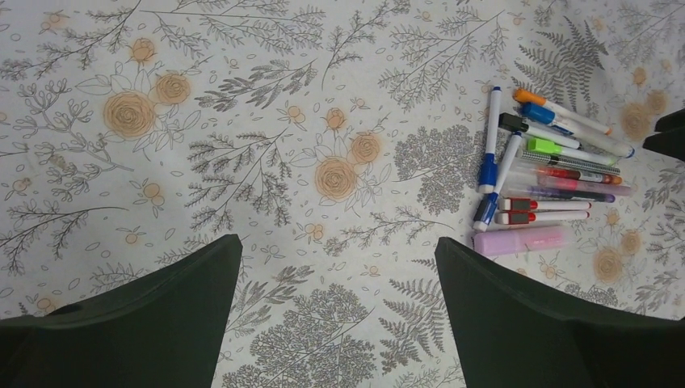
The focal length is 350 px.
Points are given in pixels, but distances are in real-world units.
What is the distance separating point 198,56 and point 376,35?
167 millimetres

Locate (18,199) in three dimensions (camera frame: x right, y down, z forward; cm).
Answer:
(-25.3, 0.1, 26.7)

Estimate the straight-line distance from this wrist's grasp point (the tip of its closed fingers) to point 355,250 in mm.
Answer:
179

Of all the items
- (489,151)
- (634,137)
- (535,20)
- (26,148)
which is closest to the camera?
(26,148)

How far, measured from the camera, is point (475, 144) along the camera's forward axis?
1.170ft

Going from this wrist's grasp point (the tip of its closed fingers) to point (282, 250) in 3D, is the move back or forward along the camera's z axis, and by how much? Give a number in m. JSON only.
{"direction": "forward", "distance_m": 0.161}

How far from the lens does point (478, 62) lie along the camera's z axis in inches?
14.21

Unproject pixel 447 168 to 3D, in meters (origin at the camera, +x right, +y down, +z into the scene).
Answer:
(0.103, -0.029, 0.348)

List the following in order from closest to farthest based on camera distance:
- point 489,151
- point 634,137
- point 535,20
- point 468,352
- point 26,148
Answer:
point 468,352, point 26,148, point 489,151, point 535,20, point 634,137

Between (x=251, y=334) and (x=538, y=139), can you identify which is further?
(x=538, y=139)

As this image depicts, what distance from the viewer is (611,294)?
0.39 metres

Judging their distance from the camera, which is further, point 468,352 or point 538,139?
point 538,139

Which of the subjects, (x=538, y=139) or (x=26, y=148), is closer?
(x=26, y=148)

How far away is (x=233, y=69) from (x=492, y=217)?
0.28 m

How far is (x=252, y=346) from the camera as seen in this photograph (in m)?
0.30

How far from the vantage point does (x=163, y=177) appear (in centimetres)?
29.0

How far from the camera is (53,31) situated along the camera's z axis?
0.906 ft

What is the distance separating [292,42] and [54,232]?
0.25 meters

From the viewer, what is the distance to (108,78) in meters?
0.28

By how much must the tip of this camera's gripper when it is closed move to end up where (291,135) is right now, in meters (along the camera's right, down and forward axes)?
(-0.046, -0.075, 0.166)

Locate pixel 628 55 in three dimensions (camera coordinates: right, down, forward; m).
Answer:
(0.336, -0.168, 0.406)

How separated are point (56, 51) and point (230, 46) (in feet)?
0.44

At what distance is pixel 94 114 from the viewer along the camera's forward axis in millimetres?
281

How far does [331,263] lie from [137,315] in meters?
0.25

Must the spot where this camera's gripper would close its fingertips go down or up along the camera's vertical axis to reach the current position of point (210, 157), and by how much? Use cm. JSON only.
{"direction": "up", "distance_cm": 5.4}

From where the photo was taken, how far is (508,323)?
0.279 ft

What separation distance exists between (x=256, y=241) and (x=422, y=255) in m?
0.16
